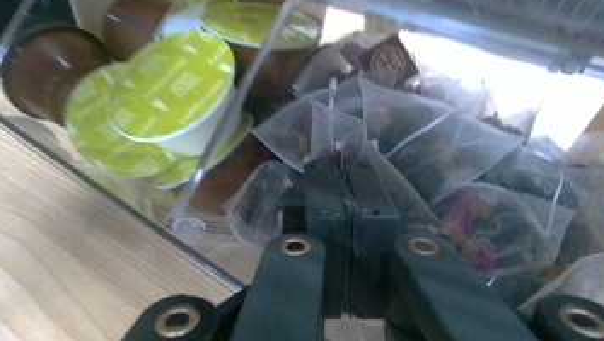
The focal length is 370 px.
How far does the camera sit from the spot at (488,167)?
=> 12.4 centimetres or so.
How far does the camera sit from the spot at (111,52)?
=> 18.9 centimetres or so.
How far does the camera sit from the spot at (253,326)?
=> 5.4 centimetres or so.
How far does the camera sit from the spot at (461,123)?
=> 12.8 centimetres or so.
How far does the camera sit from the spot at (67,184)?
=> 23.5 centimetres or so.
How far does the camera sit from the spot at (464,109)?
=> 13.8 centimetres or so.
